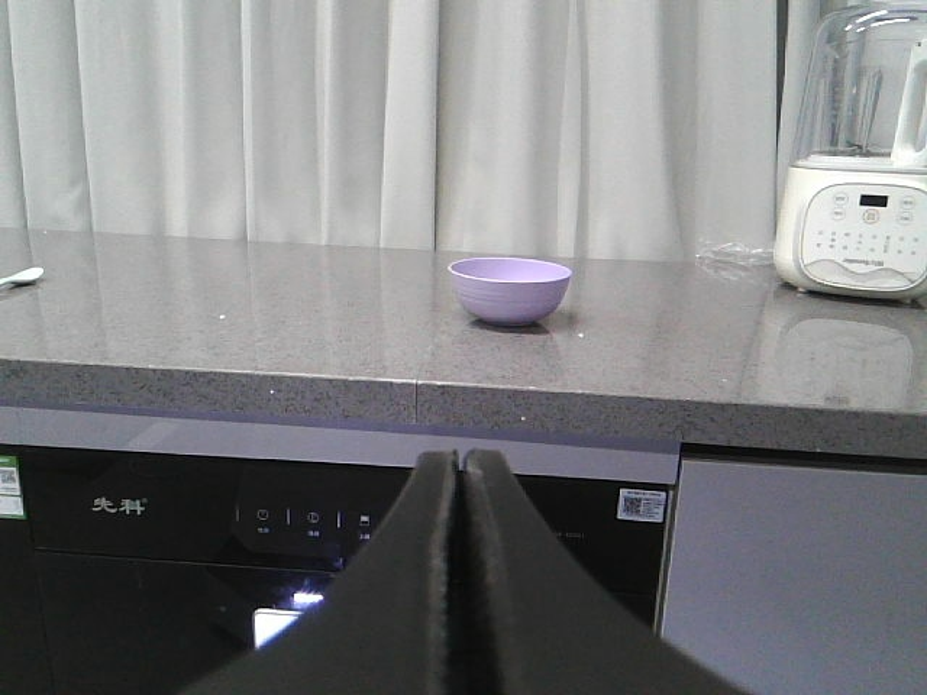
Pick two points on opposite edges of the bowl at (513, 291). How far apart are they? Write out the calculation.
Physical span ≈ 11.4 cm
Edge pixels: (455, 291), (565, 291)
Apparent span = 565 − 455 = 110 px
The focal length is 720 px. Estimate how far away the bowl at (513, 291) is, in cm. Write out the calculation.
Distance from the camera = focal length × physical span ÷ apparent span = 720 × 11.4 ÷ 110 = 74.6 cm
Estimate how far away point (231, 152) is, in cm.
121.8
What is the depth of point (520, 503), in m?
0.10
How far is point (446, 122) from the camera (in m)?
1.18
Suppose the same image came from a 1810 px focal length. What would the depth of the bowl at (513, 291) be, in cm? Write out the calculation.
Distance from the camera = focal length × physical span ÷ apparent span = 1810 × 11.4 ÷ 110 = 187.6 cm
